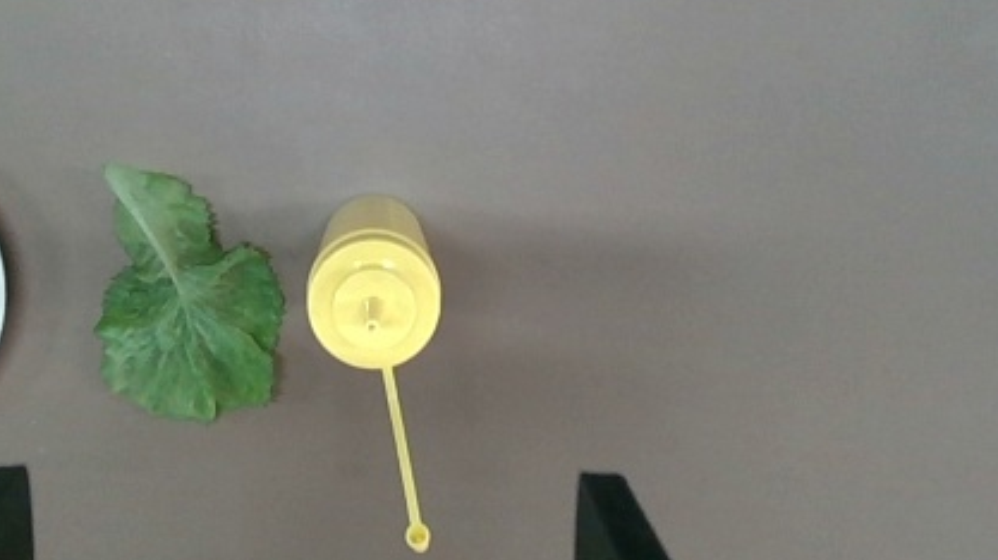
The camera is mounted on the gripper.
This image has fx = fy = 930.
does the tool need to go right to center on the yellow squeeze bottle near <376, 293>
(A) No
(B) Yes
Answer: (B)
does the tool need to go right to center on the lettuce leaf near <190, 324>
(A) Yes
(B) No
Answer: (B)
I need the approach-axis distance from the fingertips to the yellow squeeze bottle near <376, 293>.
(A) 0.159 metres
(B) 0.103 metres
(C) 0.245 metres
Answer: (C)
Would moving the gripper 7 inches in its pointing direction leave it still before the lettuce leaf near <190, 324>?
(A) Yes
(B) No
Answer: (A)
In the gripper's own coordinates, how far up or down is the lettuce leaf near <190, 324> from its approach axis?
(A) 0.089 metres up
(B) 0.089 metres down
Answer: (B)
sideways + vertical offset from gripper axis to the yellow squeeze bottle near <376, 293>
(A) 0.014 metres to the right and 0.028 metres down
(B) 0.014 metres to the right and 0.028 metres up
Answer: (A)
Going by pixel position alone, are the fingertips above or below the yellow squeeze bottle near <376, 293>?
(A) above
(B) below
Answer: (B)
